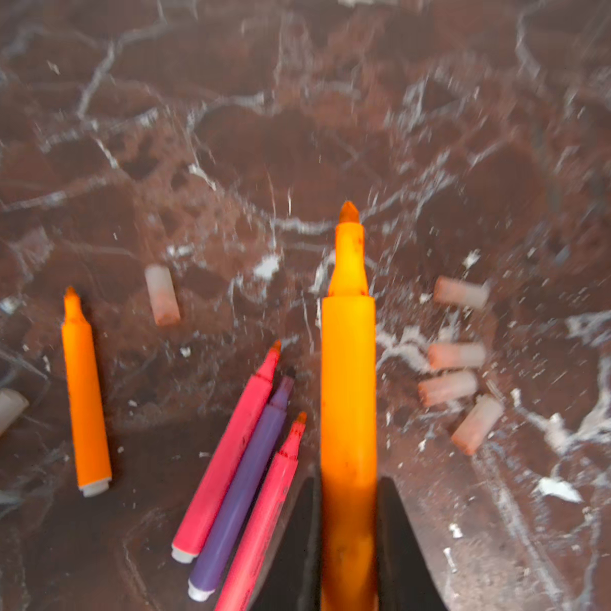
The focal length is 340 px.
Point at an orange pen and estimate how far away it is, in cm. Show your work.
Position in the image: (92, 463)
Opposite edges: (69, 287), (96, 494)
Size in the image = sqrt((96 - 69)^2 + (494 - 287)^2) = 209 px
Physical size ≈ 12.4 cm
Depth = focal length * physical size / size in the image = 340 * 12.4 / 209 = 20.2 cm
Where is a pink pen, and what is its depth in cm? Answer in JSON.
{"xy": [201, 514], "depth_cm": 19.2}
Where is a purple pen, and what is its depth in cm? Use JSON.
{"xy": [211, 563], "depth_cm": 18.5}
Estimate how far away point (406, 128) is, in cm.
30.5
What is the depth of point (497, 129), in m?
0.31
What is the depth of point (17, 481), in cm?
20.1
